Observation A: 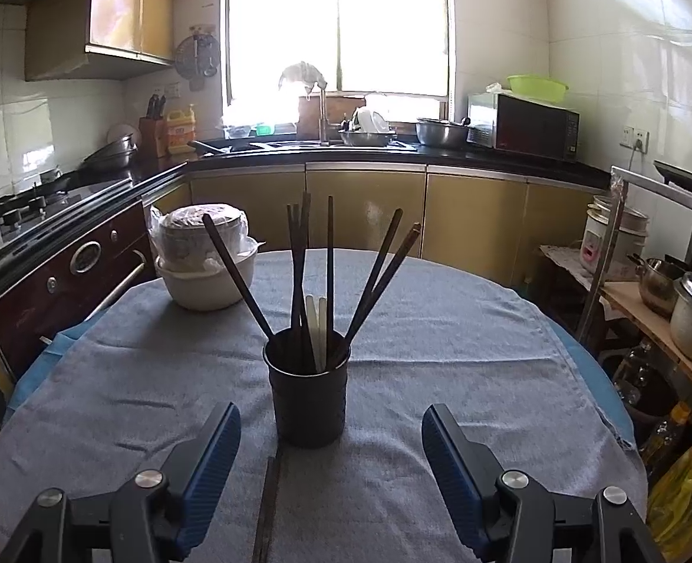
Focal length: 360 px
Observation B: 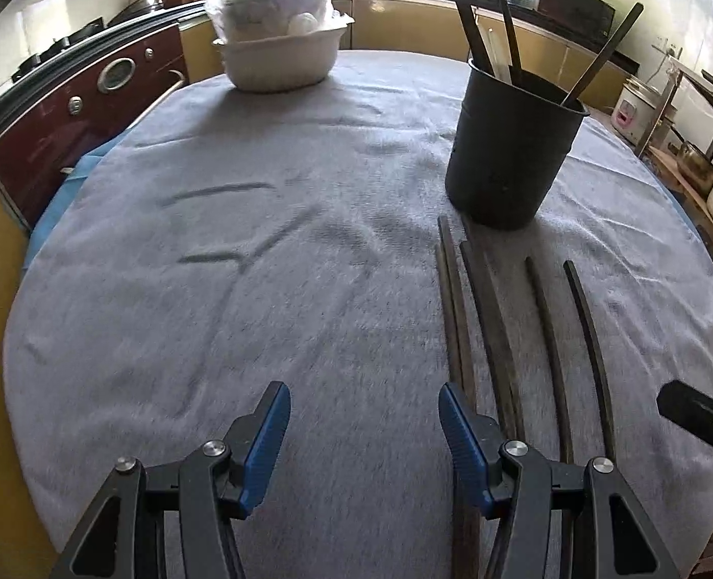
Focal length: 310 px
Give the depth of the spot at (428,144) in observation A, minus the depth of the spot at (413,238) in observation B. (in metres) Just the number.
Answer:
1.4
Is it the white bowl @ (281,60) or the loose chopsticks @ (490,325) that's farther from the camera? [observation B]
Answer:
white bowl
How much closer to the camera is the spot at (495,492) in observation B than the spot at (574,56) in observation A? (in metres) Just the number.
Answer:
1.2
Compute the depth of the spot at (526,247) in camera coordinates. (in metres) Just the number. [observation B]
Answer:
0.2
